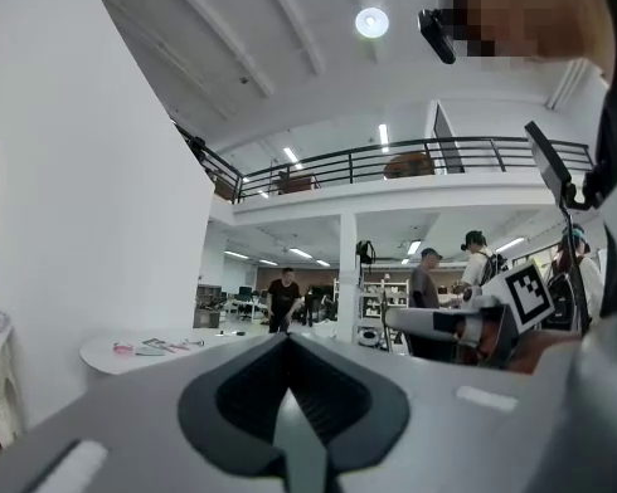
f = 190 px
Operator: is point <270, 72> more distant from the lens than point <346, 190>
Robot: yep
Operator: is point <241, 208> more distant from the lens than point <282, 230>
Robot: nope
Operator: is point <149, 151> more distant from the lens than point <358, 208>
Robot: nope
